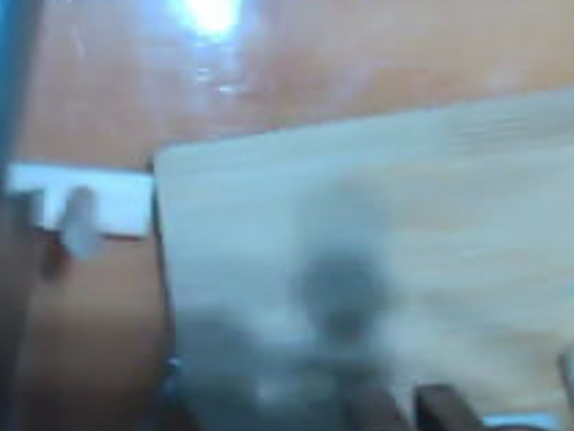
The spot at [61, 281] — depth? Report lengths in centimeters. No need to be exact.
Looks like 39 cm.

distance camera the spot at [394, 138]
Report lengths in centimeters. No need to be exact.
Looks like 39 cm.

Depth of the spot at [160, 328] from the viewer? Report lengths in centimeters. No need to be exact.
Estimated at 40 cm.

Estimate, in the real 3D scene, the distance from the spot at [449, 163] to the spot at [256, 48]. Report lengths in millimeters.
I'd say 71 mm.

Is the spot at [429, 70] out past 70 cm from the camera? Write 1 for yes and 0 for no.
0

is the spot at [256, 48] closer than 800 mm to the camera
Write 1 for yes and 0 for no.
1

